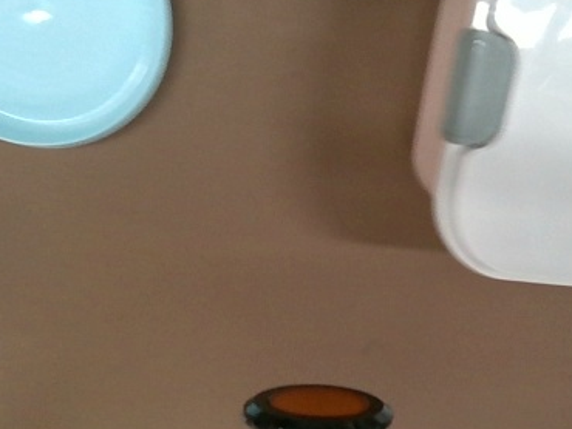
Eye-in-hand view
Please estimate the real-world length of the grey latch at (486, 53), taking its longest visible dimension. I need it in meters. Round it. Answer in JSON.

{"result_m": 0.06}

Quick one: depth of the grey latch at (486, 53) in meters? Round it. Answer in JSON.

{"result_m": 0.34}

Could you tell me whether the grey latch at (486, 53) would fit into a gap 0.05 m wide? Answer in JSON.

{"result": true}

